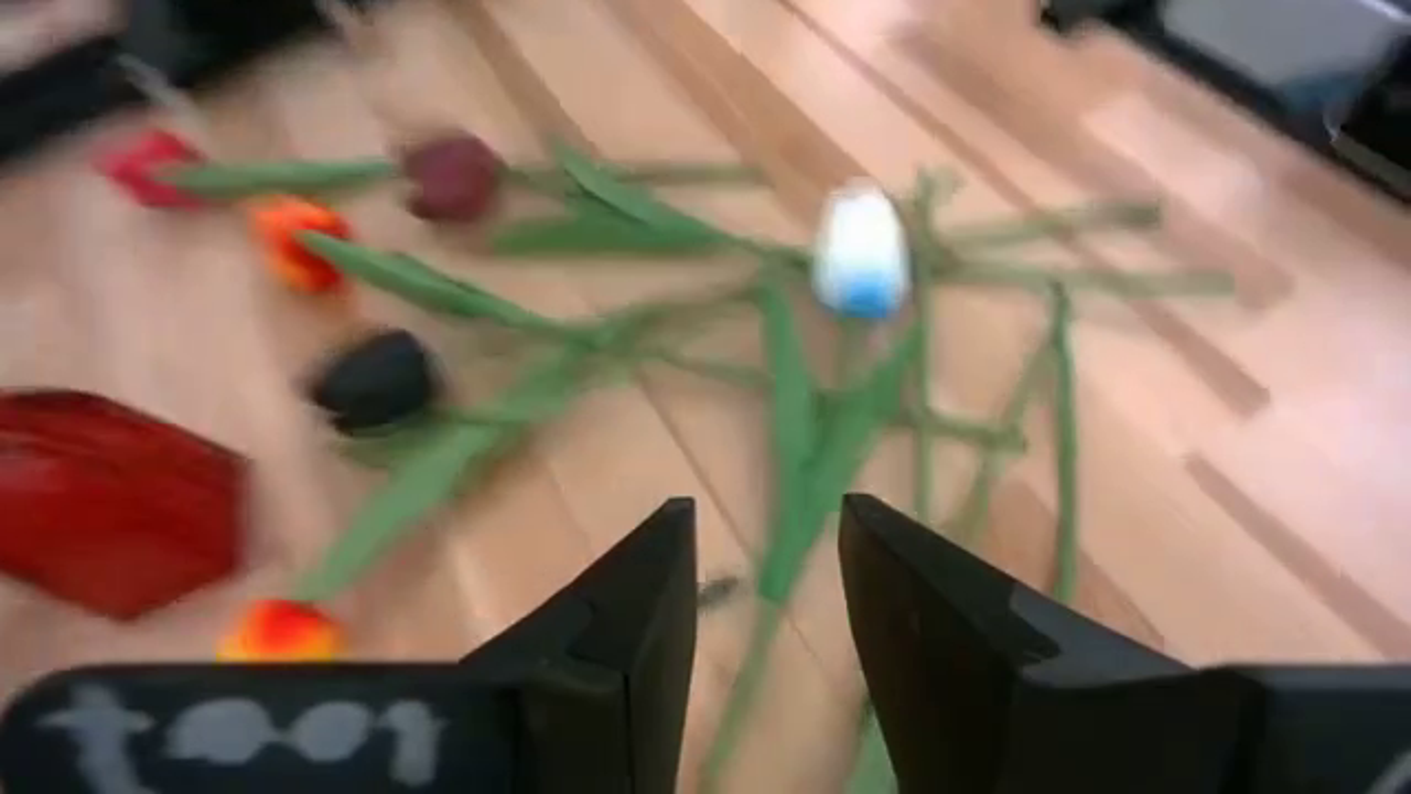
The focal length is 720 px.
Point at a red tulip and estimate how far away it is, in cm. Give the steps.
Position in the image: (159, 151)
Edge pixels: (148, 205), (152, 130)
Apparent size = sqrt((152 - 148)^2 + (205 - 130)^2) = 75 px
Actual size ≈ 3.6 cm
Distance from the camera = focal length * actual size / apparent size = 720 * 3.6 / 75 = 34.6 cm
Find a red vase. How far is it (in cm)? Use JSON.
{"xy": [120, 488], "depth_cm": 21.8}
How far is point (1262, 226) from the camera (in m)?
0.269
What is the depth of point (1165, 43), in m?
0.324
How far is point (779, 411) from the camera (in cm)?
25.7
